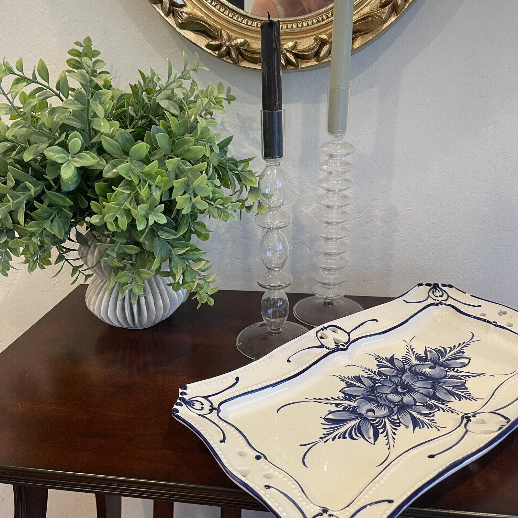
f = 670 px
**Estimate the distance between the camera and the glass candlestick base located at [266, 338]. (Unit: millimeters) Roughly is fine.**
739 mm

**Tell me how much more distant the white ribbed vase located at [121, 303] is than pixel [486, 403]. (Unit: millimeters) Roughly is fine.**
116 mm

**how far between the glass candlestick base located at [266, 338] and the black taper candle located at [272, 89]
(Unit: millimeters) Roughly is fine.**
266 mm

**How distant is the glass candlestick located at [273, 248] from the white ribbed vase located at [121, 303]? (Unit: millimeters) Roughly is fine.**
176 mm

